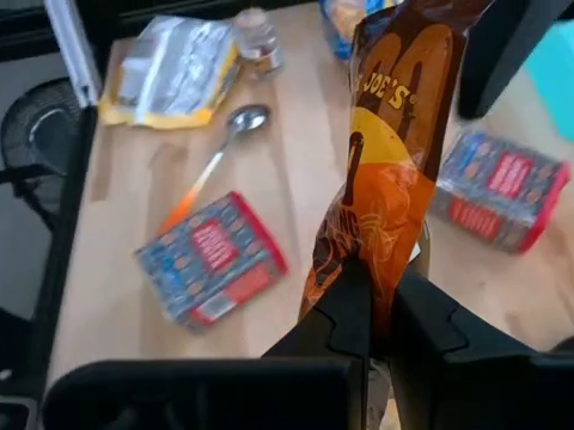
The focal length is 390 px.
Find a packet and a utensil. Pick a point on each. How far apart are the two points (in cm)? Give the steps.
Packet: pixel (172, 81), depth ≈ 37.1 cm
Utensil: pixel (246, 118), depth ≈ 36.5 cm
Difference in the image plane ≈ 8.2 cm
Depth difference = 37.1 − 36.5 = 0.6 cm
Straight-line distance = √(difference in the image plane² + depth difference²) = √(8.2² + 0.6²) = 8.2 cm
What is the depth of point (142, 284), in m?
0.299
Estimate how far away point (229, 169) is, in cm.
35.1
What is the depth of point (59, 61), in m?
0.464
